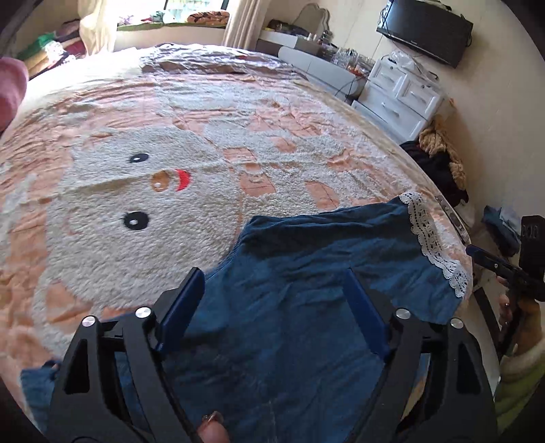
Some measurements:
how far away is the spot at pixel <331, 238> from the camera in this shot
Around 8.6 inches.
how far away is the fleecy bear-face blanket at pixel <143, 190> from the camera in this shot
Around 8.2 inches.
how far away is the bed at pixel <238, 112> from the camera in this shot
Around 15.5 inches.
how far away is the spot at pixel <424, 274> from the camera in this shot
Around 8.8 inches.
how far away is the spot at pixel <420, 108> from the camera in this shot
Around 35.7 inches.
